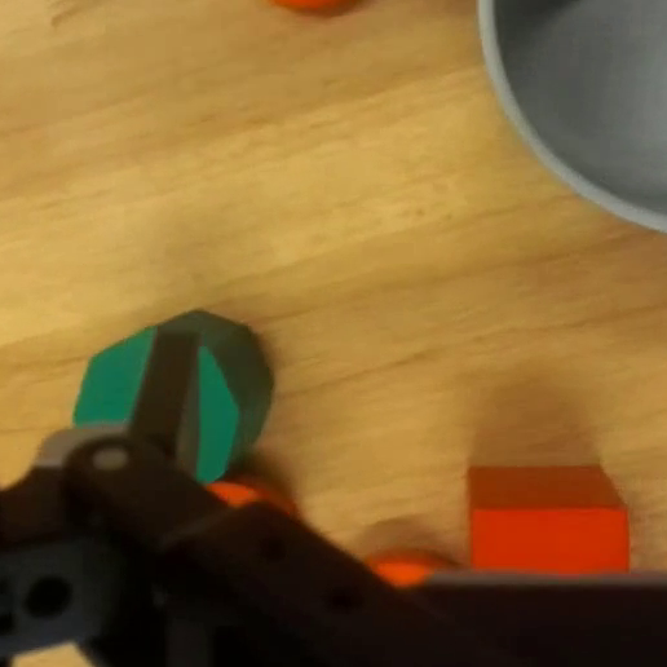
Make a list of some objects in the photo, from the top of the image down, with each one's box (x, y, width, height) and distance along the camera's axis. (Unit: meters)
green octagonal block: [72, 310, 201, 172]; 0.215 m
red cube block: [468, 467, 162, 108]; 0.199 m

